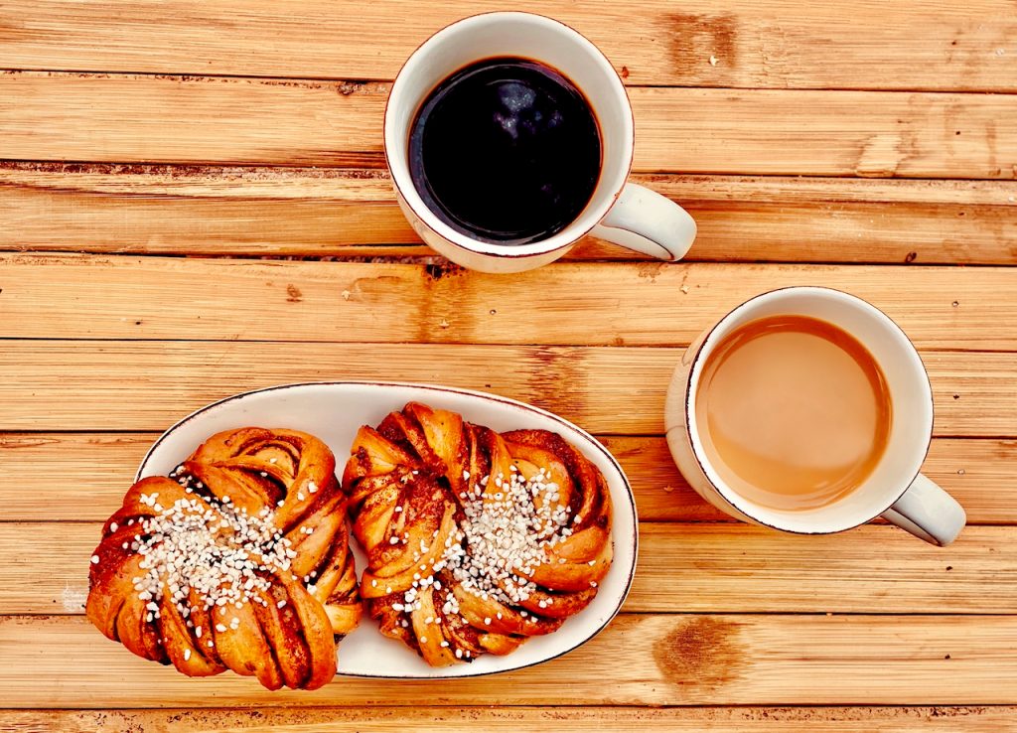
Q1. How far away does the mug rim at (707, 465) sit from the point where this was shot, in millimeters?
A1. I'd estimate 448 millimeters.

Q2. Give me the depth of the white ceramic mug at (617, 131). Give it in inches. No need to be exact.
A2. About 17 inches.

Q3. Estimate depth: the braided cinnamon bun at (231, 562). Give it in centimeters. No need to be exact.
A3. That's 46 centimeters.

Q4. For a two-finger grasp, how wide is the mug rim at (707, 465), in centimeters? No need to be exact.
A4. Maybe 9 centimeters.

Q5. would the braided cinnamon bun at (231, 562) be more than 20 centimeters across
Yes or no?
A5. no

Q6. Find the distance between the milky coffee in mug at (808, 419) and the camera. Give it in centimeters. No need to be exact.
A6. It's roughly 48 centimeters from the lens.

